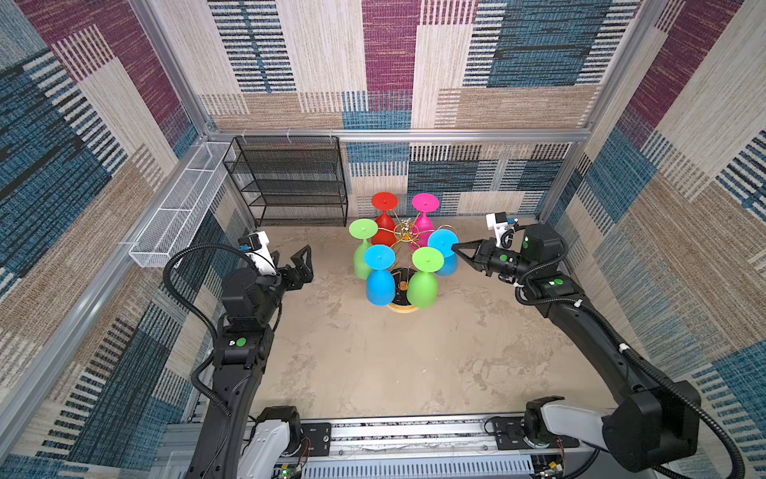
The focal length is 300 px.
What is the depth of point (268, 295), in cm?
58.6
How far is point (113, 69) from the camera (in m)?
0.634
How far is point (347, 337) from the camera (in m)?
0.925
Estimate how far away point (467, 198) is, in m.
1.204
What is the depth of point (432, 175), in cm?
112.0
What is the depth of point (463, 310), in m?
0.984
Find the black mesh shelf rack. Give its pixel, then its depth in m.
(292, 181), 1.130 m
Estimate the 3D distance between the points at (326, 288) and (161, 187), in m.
0.537
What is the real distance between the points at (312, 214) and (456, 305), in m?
0.677
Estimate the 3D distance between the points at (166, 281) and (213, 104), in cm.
63.6
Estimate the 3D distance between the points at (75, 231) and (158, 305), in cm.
26.5
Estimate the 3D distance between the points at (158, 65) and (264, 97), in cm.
25.0
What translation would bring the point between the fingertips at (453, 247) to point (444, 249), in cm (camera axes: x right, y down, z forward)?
-2.1, 0.5, -0.3
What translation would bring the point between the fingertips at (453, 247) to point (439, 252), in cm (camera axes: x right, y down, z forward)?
-3.7, 1.3, -1.8
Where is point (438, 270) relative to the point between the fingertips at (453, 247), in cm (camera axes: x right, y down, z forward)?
-4.4, 5.3, -4.7
